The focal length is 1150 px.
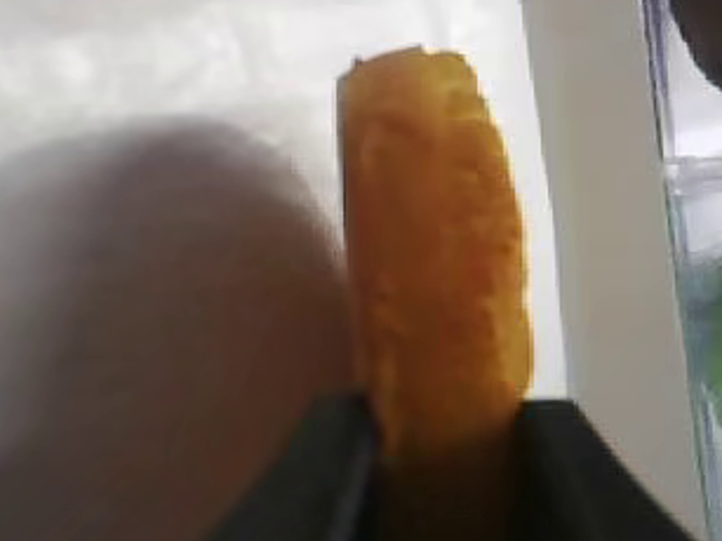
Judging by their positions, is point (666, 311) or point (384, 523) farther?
point (666, 311)

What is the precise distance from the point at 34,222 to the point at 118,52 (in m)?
0.028

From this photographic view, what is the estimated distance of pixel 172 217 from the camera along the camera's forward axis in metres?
0.171

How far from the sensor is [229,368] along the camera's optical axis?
18.0 centimetres

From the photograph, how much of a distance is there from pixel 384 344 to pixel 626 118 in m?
0.152

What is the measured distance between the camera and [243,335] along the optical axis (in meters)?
0.182

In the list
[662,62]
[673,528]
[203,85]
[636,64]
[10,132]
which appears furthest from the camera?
[662,62]

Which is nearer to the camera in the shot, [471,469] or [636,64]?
[471,469]

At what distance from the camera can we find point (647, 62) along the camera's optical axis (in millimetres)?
243

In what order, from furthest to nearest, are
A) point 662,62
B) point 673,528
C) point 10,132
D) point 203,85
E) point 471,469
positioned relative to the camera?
point 662,62
point 203,85
point 10,132
point 471,469
point 673,528

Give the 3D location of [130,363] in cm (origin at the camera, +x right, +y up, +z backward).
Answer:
(-3.2, -1.3, -16.5)

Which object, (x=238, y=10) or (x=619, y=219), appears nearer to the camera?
(x=238, y=10)

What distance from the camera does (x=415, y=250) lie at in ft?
0.368

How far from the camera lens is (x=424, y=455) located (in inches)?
4.35

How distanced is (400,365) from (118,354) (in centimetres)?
6.5

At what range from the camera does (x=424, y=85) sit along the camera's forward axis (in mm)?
121

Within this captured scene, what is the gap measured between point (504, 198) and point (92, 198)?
0.068 meters

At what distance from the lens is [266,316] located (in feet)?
0.609

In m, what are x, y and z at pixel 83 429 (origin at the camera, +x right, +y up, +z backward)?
(-0.037, -0.021, -0.159)

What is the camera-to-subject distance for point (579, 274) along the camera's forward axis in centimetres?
25.5

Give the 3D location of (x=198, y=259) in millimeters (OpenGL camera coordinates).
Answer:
(-24, 2, -175)

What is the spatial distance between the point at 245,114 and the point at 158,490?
0.192 feet
